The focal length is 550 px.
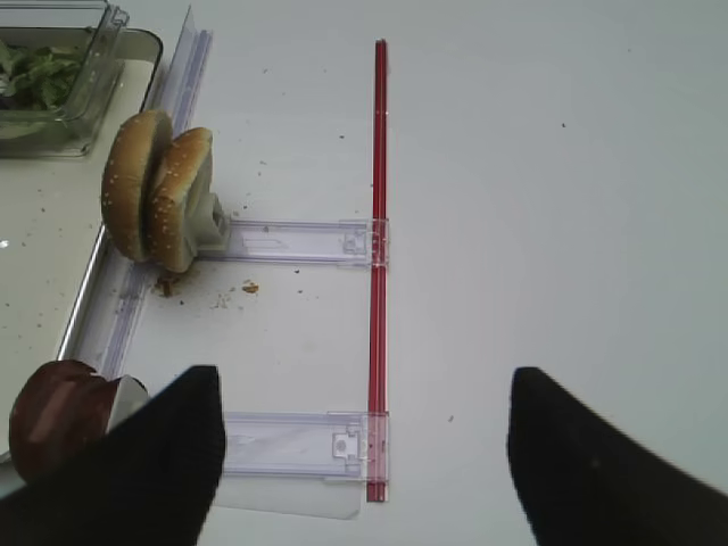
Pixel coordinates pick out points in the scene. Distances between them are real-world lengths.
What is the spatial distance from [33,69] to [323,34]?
245 mm

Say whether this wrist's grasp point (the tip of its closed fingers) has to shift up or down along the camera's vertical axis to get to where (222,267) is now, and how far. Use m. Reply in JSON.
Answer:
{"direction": "up", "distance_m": 0.025}

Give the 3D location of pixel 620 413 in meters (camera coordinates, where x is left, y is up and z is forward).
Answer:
(-0.152, -0.095, 0.336)

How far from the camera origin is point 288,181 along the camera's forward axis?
428 millimetres

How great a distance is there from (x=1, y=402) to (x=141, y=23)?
359mm

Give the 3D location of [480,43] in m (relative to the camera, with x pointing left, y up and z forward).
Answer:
(-0.106, 0.198, 0.521)

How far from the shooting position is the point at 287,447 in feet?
1.053

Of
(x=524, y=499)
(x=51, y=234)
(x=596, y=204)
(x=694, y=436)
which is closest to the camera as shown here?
(x=524, y=499)

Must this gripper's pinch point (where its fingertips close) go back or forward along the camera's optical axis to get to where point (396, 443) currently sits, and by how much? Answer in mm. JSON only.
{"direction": "forward", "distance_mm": 205}

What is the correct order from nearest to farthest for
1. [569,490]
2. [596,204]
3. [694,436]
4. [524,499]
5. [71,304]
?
[569,490] < [524,499] < [694,436] < [71,304] < [596,204]

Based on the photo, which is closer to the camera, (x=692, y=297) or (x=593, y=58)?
(x=692, y=297)

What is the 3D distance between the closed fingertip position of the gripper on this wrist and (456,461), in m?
0.223

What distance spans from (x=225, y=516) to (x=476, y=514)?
0.135 metres

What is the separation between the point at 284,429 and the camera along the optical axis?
0.326 meters

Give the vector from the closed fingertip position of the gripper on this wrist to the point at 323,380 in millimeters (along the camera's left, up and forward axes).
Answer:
(27, -44, 224)

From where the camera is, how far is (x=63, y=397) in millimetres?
271

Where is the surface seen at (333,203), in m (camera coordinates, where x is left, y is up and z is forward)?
(0.025, 0.040, 0.417)

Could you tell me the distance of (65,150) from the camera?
0.429 m

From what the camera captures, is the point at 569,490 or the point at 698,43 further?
the point at 698,43

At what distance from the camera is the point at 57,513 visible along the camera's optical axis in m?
0.067

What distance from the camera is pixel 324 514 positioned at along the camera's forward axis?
0.994 ft

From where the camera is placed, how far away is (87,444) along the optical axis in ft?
0.866

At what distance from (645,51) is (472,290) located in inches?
12.37

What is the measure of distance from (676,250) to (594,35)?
0.242 metres

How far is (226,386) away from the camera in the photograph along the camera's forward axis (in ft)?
1.115

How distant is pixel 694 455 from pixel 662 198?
0.192 metres

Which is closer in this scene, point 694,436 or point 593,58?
point 694,436
